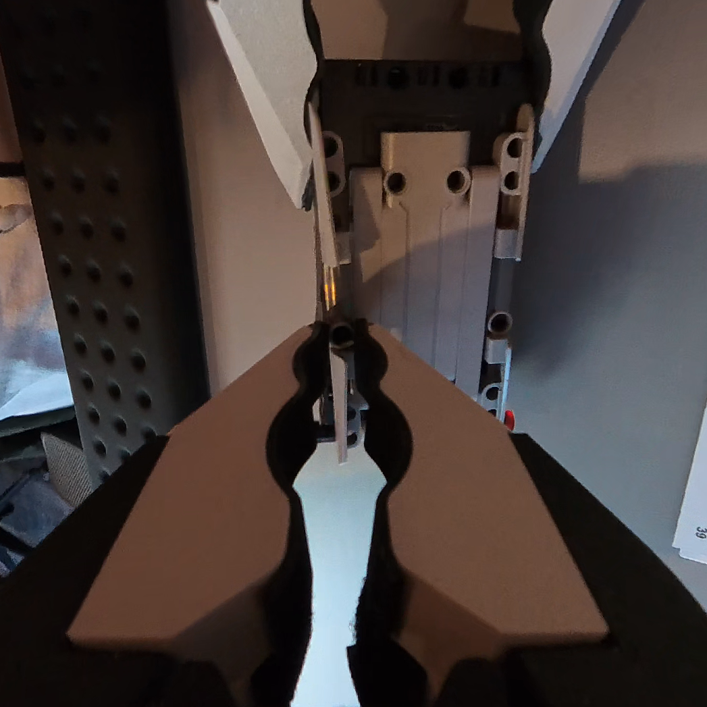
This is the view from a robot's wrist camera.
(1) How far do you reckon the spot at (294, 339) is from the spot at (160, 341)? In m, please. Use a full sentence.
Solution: Taking depth into account, the spot at (294, 339) and the spot at (160, 341) are 0.164 metres apart.
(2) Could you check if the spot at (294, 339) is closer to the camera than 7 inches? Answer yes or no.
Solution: Yes
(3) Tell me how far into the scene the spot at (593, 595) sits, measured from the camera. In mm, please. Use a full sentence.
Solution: From the lens, the spot at (593, 595) is about 68 millimetres away.
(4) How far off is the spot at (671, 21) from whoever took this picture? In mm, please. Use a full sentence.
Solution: The spot at (671, 21) lies at roughly 151 millimetres from the camera.
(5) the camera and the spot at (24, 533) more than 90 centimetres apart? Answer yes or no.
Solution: Yes
